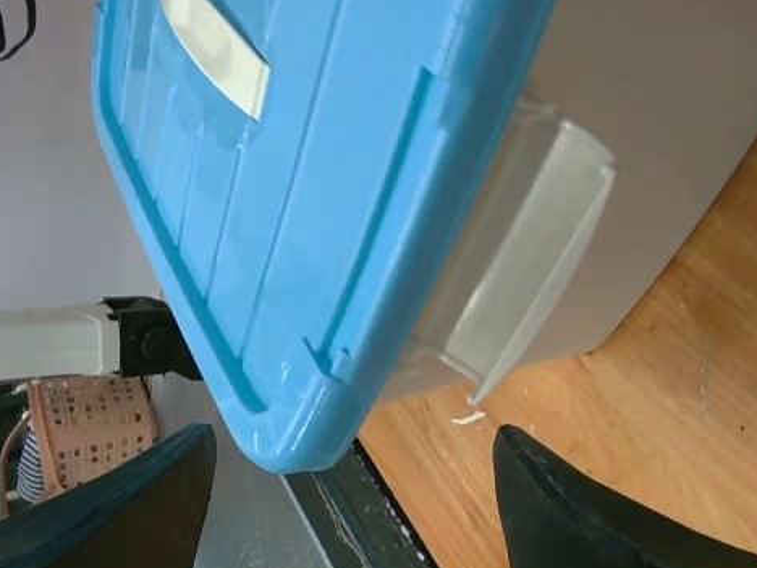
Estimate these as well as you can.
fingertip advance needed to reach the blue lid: 8 cm
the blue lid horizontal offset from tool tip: left: 2 cm
